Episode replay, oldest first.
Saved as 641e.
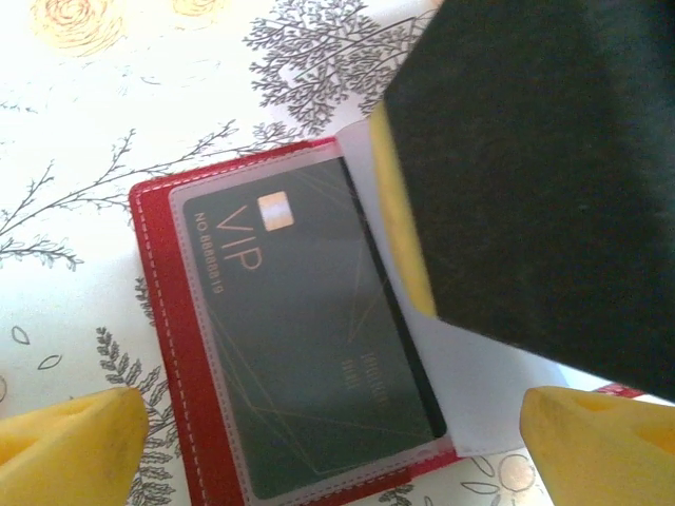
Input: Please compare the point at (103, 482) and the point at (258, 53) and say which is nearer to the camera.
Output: The point at (103, 482).
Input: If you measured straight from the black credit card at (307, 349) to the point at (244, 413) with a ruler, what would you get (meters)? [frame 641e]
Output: Roughly 0.024 m.
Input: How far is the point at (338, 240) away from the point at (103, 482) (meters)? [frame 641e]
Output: Roughly 0.078 m.
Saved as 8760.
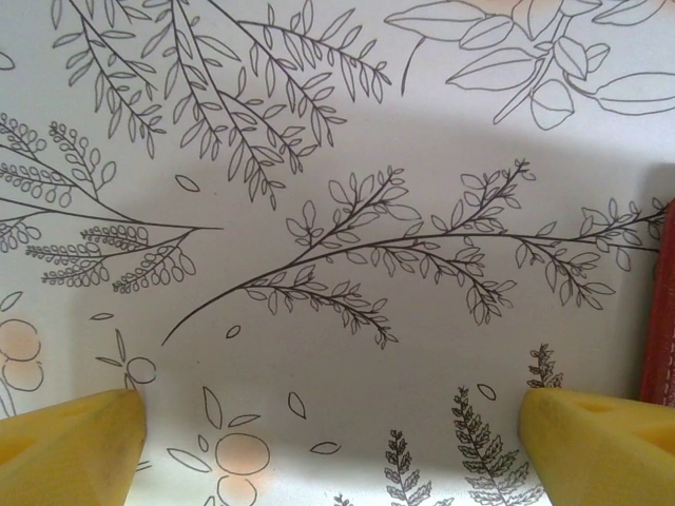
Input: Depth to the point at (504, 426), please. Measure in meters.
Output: Roughly 0.092 m.
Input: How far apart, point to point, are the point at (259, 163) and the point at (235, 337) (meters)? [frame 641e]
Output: Roughly 0.053 m.
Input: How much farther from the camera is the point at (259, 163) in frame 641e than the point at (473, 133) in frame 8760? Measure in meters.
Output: 0.043 m.
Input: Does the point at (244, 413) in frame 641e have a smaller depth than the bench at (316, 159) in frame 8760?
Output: No.
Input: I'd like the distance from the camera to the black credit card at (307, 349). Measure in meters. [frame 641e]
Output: Roughly 0.115 m.
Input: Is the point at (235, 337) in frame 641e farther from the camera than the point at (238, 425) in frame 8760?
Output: Yes.
